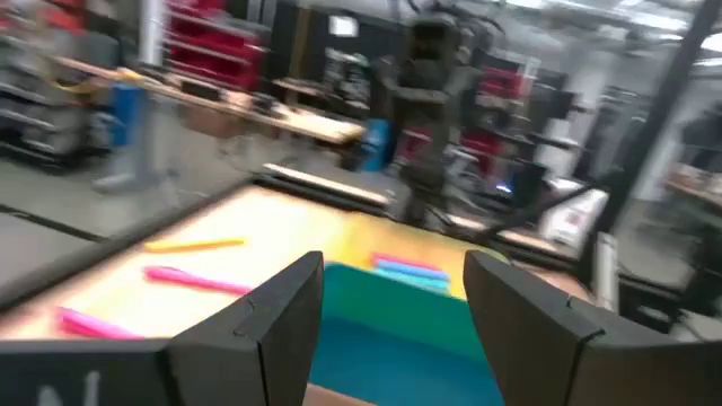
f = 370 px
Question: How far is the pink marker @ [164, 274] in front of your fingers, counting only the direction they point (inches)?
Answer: 11.2

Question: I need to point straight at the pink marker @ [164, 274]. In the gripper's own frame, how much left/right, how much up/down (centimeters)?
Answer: left: 25.2; down: 17.2

